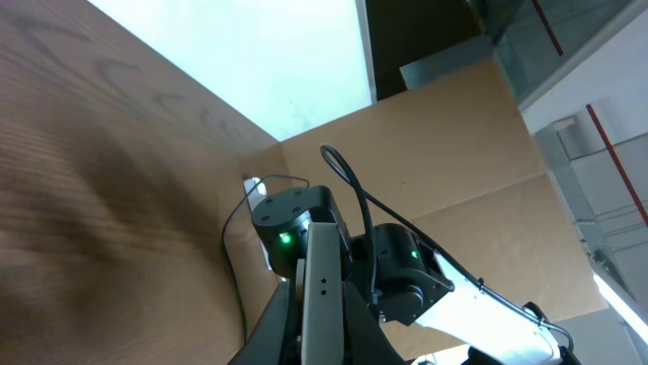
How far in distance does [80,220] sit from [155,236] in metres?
0.10

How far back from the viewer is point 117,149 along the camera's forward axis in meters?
0.39

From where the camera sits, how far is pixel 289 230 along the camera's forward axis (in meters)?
0.26

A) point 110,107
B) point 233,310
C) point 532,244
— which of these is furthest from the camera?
point 532,244

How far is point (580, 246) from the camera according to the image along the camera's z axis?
2.925ft

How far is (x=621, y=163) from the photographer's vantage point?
8.024 feet

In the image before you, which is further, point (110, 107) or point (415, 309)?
point (110, 107)

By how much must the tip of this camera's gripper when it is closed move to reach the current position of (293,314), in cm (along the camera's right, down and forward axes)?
(-0.7, -0.4, -2.1)

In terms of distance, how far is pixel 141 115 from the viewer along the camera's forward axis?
459 mm

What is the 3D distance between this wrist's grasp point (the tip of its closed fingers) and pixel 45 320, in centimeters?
27.8

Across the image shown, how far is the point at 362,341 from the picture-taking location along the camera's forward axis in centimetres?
6.2

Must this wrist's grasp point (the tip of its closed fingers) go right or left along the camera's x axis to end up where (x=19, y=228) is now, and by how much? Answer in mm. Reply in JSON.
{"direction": "left", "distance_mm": 242}

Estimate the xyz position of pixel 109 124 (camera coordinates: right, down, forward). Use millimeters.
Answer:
(-261, -71, 393)

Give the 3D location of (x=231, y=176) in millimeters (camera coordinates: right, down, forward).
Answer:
(-199, -13, 685)

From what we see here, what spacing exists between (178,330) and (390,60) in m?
0.95

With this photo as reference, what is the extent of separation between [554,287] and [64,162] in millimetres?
1091

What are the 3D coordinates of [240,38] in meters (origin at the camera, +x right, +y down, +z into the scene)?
(-0.160, -0.269, 0.608)

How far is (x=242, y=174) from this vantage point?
2.462 feet

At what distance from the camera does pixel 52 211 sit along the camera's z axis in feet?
0.94

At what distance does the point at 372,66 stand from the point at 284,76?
0.25 metres

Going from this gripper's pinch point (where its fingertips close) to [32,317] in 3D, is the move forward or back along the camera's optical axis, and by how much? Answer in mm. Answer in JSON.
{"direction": "forward", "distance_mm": 151}

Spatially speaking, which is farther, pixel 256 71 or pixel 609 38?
pixel 609 38

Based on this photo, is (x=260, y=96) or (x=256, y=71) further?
(x=260, y=96)

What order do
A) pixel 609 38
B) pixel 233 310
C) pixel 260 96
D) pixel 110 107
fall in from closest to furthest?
pixel 110 107 → pixel 233 310 → pixel 260 96 → pixel 609 38

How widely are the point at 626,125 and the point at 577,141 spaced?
330 millimetres

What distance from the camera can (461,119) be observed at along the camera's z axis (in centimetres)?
101.9

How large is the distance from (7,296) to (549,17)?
2.91 m
